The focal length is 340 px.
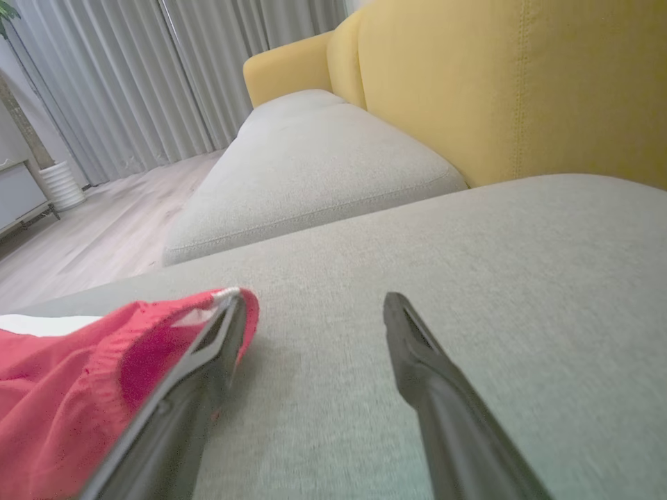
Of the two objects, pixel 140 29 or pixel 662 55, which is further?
pixel 140 29

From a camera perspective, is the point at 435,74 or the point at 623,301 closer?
the point at 623,301

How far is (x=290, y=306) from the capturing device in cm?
26.0

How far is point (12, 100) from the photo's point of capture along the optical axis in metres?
2.521

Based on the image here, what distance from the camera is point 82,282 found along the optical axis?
1.384 metres

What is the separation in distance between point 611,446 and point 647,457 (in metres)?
0.013

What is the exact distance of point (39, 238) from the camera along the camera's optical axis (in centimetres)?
222.5

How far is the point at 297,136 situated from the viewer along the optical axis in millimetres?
952

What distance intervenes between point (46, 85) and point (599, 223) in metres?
4.337

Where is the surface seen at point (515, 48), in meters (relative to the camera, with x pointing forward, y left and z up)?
(0.458, -0.228, 0.253)

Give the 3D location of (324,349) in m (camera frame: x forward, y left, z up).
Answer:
(0.214, 0.006, -0.064)

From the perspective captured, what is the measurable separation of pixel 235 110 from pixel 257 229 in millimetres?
3267

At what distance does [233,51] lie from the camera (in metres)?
3.207

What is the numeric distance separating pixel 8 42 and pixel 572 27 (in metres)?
4.336

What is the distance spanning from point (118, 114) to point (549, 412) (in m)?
4.082

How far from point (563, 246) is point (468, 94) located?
0.385 metres

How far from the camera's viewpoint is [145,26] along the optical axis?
9.925ft

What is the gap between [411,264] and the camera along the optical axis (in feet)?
0.924

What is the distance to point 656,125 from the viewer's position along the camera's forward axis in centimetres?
48.7

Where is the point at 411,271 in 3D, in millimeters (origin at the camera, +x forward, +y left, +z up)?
(272, -61, -17)

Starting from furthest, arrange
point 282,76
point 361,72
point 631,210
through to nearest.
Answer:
point 282,76 > point 361,72 > point 631,210

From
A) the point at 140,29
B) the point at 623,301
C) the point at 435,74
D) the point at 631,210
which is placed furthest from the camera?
the point at 140,29
